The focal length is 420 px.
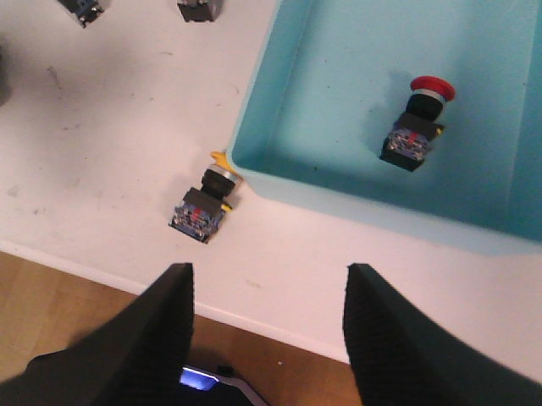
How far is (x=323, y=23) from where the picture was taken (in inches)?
16.76

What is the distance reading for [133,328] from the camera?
0.258 feet

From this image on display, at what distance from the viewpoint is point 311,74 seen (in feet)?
1.355

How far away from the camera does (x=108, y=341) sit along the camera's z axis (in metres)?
0.075

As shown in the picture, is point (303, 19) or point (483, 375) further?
point (303, 19)

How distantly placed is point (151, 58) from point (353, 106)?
0.210 m

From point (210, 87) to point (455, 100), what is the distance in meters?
0.238

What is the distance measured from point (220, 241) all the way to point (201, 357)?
870mm

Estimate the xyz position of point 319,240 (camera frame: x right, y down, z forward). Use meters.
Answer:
(0.046, 0.043, 0.376)

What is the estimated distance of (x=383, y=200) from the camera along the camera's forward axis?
1.254 feet

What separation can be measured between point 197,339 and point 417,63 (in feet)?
3.182

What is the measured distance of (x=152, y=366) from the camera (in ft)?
0.262

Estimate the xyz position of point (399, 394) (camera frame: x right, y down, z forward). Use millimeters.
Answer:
(24, 37, 77)

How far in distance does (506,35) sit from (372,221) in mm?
244

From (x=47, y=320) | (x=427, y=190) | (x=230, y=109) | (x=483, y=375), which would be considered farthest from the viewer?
(x=47, y=320)

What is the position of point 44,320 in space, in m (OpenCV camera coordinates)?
(-0.540, 0.309, 1.015)

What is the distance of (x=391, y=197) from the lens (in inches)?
15.07

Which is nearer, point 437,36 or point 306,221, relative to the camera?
point 306,221

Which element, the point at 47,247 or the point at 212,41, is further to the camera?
the point at 212,41

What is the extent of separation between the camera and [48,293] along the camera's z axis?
103.0cm

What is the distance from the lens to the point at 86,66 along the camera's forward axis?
427mm

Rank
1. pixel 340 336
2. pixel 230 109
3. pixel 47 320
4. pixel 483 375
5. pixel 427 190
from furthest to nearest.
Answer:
pixel 47 320 → pixel 230 109 → pixel 427 190 → pixel 340 336 → pixel 483 375

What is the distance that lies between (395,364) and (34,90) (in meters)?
0.451
